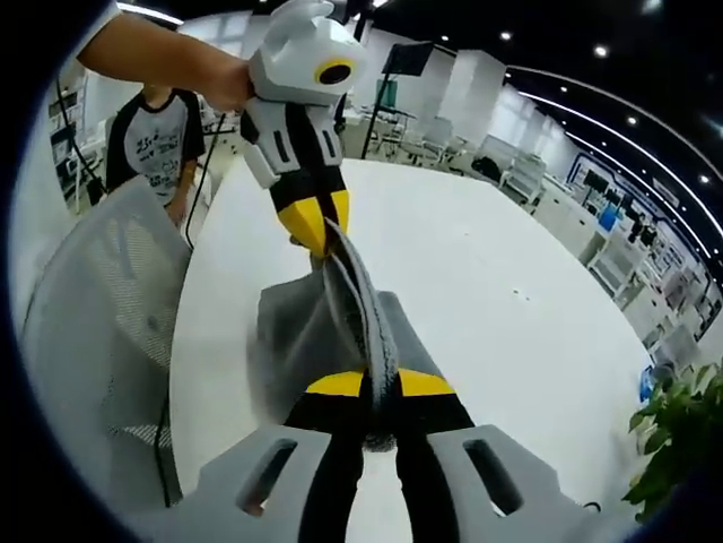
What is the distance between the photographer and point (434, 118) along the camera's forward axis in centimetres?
307.3

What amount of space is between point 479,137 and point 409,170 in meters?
4.14

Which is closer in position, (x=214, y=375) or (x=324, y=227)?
(x=324, y=227)

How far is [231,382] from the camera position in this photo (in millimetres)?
201

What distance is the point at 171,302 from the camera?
24.1cm

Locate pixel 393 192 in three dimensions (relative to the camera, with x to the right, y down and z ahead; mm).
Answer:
(58, -203, 656)

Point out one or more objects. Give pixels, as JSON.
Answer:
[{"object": "towel", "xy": [298, 339]}]

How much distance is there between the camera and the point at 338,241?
6.86 inches

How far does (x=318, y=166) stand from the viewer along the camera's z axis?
18.4 centimetres

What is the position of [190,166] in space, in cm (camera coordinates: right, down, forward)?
(-74.5, -39.9, 70.5)

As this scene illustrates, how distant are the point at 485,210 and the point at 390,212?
1.314 ft

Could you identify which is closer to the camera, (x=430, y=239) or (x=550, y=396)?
(x=550, y=396)

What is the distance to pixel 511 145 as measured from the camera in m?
2.28

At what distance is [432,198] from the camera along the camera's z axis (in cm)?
69.5

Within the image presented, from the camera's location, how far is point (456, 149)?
3191mm

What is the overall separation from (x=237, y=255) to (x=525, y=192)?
9.561 ft

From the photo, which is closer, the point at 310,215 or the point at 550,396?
the point at 310,215

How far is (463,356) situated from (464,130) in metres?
4.58
